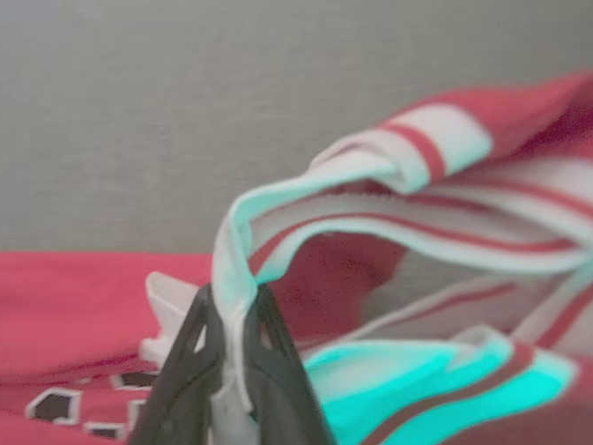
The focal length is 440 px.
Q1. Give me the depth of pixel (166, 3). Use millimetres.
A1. 335

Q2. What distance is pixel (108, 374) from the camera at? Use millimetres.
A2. 200

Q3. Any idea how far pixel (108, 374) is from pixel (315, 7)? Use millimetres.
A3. 281

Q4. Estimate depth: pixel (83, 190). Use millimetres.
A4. 250

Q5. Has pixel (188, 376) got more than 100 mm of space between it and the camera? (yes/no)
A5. no

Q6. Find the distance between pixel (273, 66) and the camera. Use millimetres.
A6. 296

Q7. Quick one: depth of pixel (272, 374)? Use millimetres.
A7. 74

